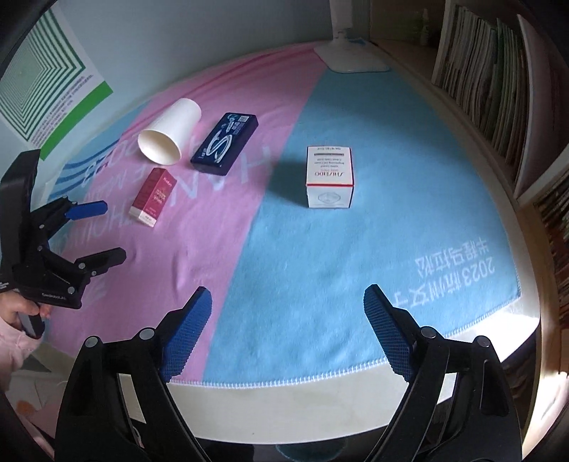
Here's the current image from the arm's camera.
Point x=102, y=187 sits 0.297 m from the camera.
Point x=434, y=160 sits 0.205 m from the camera.
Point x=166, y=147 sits 0.269 m from the camera.
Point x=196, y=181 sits 0.247 m from the camera.
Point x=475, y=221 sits 0.171 m from the camera.
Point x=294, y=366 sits 0.158 m from the camera.
